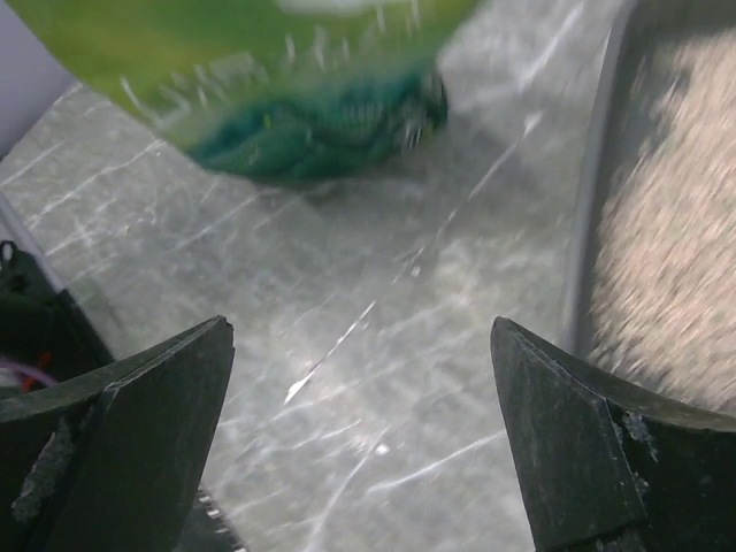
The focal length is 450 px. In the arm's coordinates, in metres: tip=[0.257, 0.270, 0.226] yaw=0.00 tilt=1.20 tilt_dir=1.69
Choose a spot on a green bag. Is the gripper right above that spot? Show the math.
Green bag: pixel (267, 89)
Going straight down, the gripper lands at: (455, 379)
Error right in the image: about -0.064 m
Error up in the image: about 0.134 m
Image right, in the arm's axes = (cos(yaw), sin(yaw)) = (cos(0.00), sin(0.00)) = (1.000, 0.000)
Image up, in the arm's axes = (-sin(yaw), cos(yaw)) = (0.000, 1.000)
Move = error right * image right + error up * image up = -0.064 * (1.000, 0.000) + 0.134 * (0.000, 1.000) = (-0.064, 0.134) m
Goal = tip + move = (0.257, 0.270) + (-0.064, 0.134) = (0.193, 0.404) m
Length of the move = sqrt((-0.064)^2 + 0.134^2) = 0.148 m
Lined up (within 0.02 m)? 0.148 >= 0.02, so no
